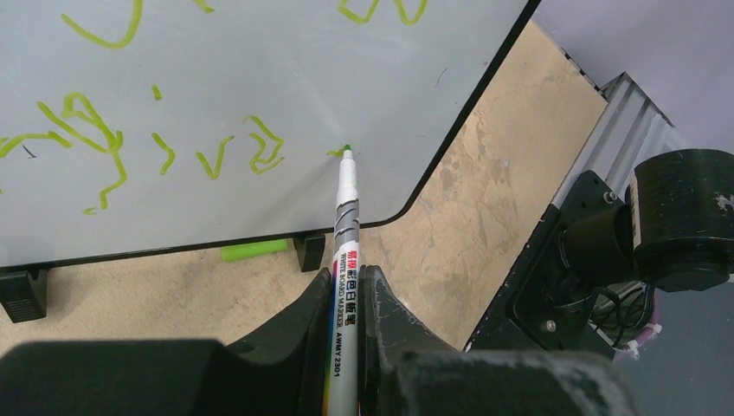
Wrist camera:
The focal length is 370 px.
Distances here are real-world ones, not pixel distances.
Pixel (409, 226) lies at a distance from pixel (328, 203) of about 10.5 cm.
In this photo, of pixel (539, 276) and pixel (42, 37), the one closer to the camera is pixel (42, 37).
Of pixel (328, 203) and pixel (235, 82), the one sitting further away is pixel (328, 203).
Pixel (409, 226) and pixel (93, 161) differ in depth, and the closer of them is pixel (93, 161).
